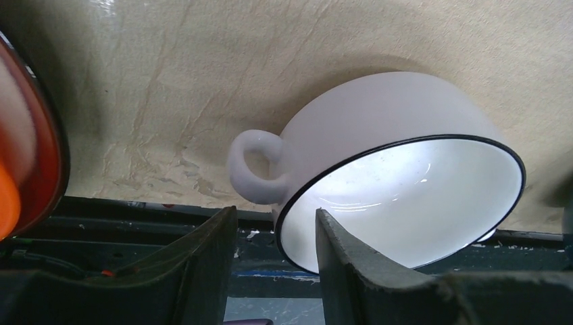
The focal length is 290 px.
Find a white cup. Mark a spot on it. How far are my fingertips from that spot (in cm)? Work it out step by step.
Where the fingertips would meet: at (275, 212), depth ≈ 14.8 cm
White cup: at (392, 187), depth ≈ 17.6 cm
Forward = object depth − fingertip depth = 17.6 − 14.8 = 2.8 cm
Right of the fingertips ≈ 6.9 cm
Down from the fingertips ≈ -1.0 cm
Straight-line distance = √(forward² + right² + down²) = √(2.8² + 6.9² + (-1.0)²) = 7.5 cm
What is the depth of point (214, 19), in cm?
10.8
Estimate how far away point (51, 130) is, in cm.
10.6
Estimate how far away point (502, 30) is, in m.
0.12
